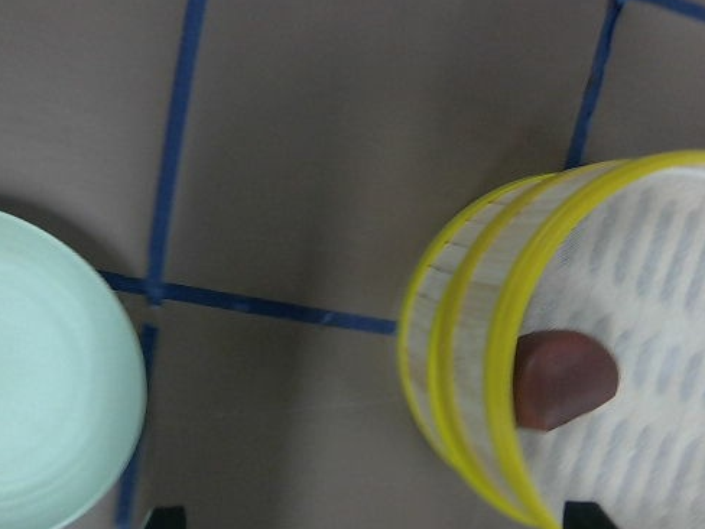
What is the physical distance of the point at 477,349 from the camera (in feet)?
1.072

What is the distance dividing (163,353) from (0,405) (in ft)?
0.321

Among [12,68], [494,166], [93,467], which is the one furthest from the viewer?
[494,166]

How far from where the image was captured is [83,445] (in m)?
0.389

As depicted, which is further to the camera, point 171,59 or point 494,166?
point 494,166

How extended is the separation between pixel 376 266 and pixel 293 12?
158mm

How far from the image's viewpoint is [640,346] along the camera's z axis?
1.225ft

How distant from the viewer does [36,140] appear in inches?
14.50

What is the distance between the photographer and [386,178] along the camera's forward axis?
0.417 meters

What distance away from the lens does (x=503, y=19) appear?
0.419m

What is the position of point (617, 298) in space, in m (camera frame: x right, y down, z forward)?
(0.142, 0.018, 0.366)

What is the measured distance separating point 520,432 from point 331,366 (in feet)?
0.416

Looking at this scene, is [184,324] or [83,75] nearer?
[83,75]

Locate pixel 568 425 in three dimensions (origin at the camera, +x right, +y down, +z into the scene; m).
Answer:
(0.116, 0.087, 0.366)

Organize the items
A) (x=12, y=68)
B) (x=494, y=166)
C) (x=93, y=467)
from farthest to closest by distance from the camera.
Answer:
1. (x=494, y=166)
2. (x=93, y=467)
3. (x=12, y=68)

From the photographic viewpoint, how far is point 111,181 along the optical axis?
0.381 meters

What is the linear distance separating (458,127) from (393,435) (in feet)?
0.667

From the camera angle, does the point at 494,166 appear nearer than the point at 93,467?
No

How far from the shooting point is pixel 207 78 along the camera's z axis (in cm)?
38.5

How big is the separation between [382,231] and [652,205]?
0.152 metres

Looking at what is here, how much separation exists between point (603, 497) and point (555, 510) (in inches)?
1.24

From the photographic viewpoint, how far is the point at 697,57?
17.78 inches

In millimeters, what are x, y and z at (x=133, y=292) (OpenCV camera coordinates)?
(-130, 17, 392)
